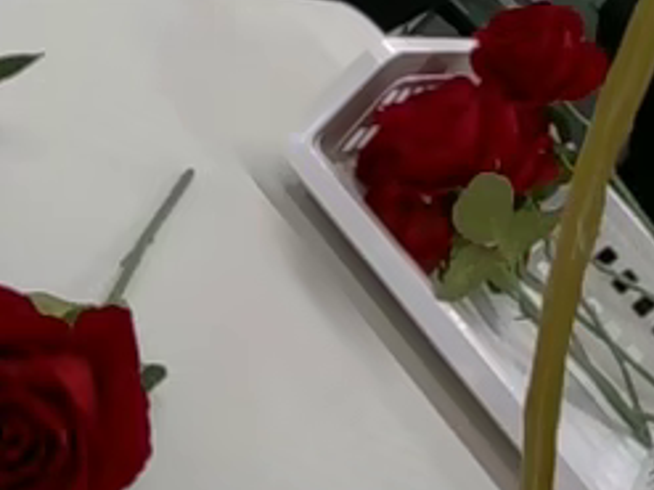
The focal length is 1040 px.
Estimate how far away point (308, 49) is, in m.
0.944
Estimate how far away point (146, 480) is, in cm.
43.4
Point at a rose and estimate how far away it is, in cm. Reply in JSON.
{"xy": [424, 229], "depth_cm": 69.1}
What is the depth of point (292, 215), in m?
0.696
